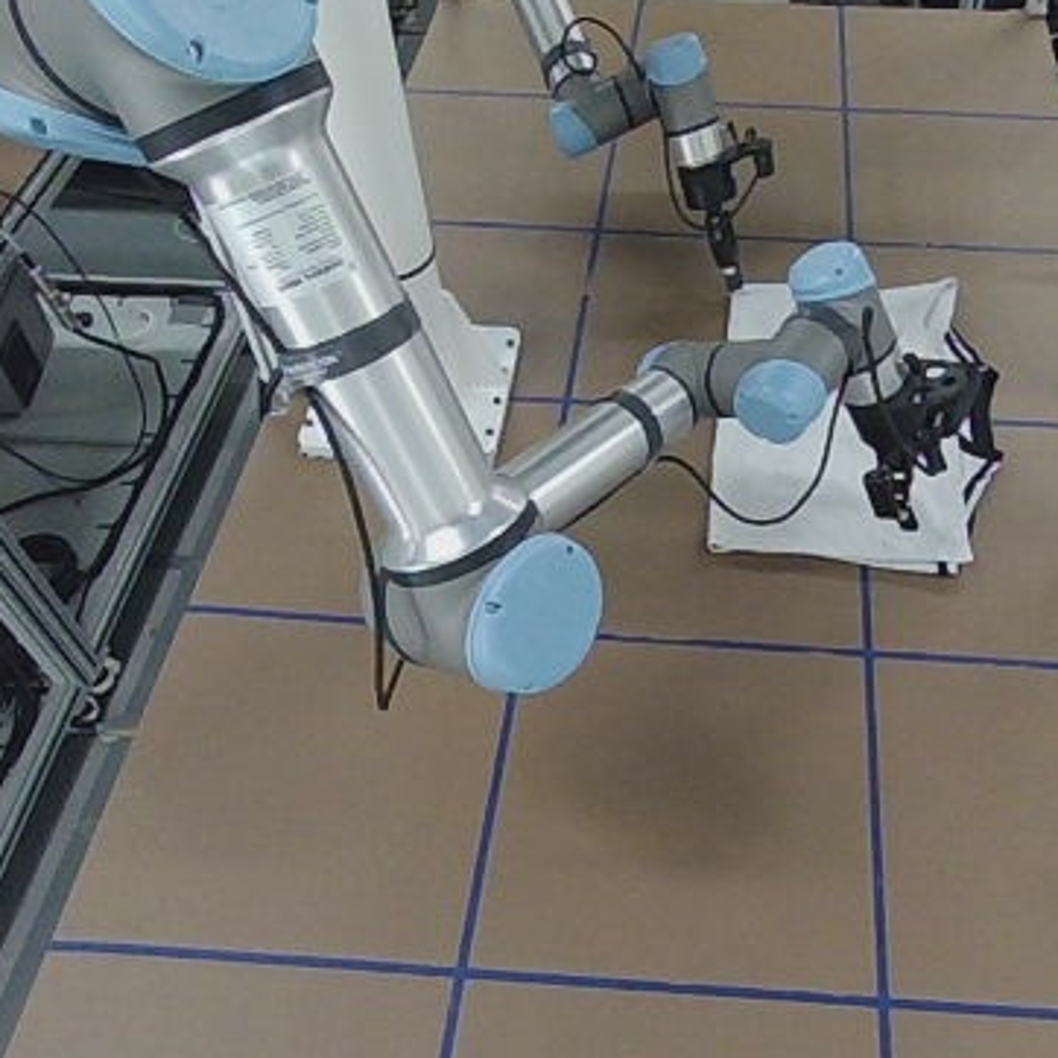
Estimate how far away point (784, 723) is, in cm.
118.5
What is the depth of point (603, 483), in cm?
99.7
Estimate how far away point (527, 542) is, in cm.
74.6
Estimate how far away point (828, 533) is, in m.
1.326
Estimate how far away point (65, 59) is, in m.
0.591
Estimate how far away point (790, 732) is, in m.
1.180
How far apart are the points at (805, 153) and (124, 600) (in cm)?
160.5
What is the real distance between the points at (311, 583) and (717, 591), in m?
0.488
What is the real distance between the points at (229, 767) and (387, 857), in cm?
21.3
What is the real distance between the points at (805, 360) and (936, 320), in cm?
65.5
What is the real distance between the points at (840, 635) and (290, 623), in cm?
64.2
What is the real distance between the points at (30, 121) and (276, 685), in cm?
67.1
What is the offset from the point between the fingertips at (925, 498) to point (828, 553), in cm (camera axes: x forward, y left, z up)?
8.1, 9.8, -5.5
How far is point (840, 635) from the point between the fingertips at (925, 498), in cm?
18.3
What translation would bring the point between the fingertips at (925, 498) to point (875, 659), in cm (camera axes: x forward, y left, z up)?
0.5, 5.6, -18.3
